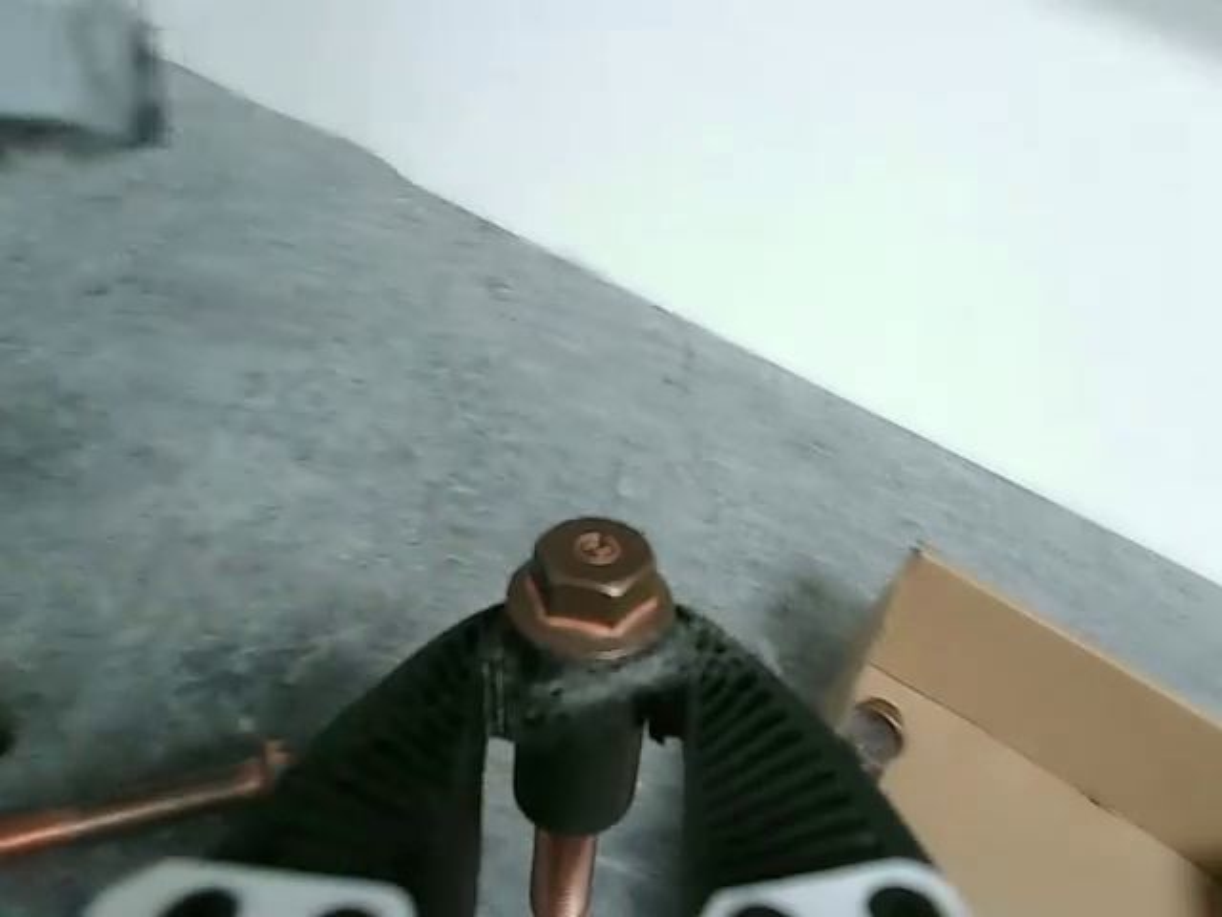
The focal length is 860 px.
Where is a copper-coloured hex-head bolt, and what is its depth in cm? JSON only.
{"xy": [592, 597], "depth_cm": 10.1}
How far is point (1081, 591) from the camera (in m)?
0.378
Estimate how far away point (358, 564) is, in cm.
26.0
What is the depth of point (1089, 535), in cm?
41.9
